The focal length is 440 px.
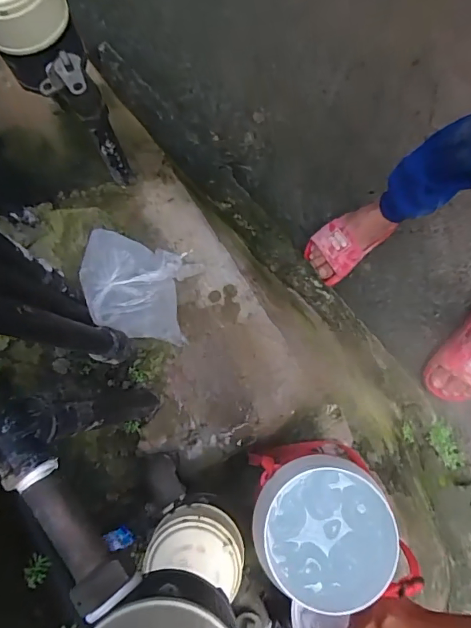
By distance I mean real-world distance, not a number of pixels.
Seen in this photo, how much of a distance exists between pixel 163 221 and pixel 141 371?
20.3 centimetres

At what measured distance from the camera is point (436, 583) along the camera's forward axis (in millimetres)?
569

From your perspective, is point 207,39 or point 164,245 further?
point 207,39

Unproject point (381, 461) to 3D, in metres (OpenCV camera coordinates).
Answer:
(0.196, 0.198, 0.592)

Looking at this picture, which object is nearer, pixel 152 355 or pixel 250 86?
pixel 152 355

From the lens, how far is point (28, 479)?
23.4 cm

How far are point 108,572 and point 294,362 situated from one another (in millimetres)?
371

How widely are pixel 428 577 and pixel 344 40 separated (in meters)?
1.26

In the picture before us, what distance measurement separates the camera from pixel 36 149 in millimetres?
636

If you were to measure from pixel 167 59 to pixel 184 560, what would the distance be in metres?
1.10

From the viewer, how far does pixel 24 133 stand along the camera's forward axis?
0.64 m

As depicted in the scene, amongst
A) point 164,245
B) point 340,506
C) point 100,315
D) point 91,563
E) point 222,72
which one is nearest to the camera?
point 91,563

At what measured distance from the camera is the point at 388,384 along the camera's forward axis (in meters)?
0.78

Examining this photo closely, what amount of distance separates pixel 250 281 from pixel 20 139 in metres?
0.39

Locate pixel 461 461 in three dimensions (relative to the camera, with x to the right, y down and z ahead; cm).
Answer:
(43.3, 28.2, 84.5)

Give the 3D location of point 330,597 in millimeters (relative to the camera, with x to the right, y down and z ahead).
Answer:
(78, 231, 360)

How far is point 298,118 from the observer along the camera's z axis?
1053mm

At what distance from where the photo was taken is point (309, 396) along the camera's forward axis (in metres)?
0.56

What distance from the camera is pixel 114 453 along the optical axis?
1.720 ft

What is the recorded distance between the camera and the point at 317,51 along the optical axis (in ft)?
3.63

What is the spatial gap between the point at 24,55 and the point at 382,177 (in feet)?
2.63

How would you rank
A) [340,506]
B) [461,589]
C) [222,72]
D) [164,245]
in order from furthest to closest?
[222,72]
[461,589]
[164,245]
[340,506]
